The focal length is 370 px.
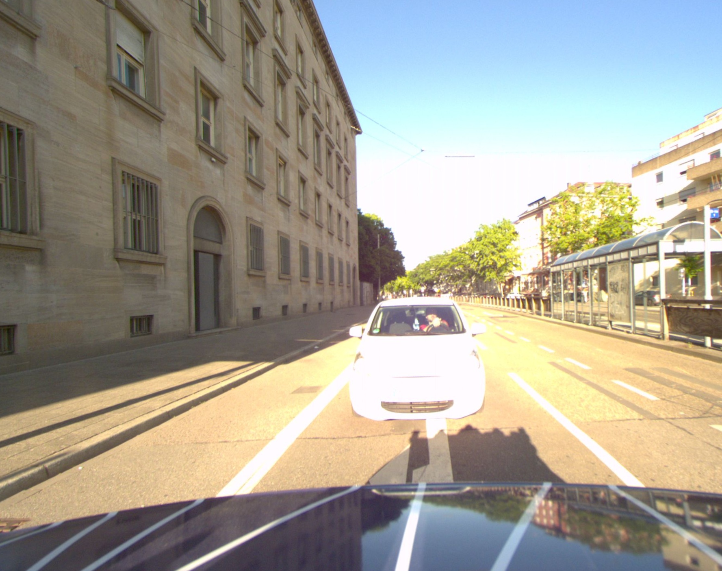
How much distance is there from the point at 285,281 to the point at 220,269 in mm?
5551

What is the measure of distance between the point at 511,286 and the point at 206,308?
219 feet

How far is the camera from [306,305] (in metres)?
24.3

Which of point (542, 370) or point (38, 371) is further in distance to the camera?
point (38, 371)

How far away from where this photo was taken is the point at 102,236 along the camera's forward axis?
32.1 ft

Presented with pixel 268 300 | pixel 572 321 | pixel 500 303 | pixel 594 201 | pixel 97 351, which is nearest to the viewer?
pixel 97 351

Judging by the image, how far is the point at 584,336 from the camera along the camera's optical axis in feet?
36.6

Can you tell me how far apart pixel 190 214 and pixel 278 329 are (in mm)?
6147

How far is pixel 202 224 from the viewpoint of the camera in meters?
14.1

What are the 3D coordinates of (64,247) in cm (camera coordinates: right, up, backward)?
(-599, 76, -890)

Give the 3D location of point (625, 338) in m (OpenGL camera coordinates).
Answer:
(7.77, -1.53, -9.64)

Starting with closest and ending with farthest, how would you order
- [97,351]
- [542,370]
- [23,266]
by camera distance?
[542,370], [23,266], [97,351]

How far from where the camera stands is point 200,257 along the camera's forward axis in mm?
13820

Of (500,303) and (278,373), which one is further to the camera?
(500,303)

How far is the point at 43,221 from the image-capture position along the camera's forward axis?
851 centimetres

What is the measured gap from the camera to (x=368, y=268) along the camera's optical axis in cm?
5205

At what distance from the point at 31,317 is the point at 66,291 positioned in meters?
0.89

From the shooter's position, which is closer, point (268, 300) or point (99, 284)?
point (99, 284)

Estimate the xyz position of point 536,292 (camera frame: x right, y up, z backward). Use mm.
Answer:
(31040, -1124, -60579)

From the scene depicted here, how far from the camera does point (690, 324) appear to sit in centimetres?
729

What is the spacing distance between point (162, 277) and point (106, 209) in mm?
2350

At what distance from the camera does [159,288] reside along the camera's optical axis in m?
11.5

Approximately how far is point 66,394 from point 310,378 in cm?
383
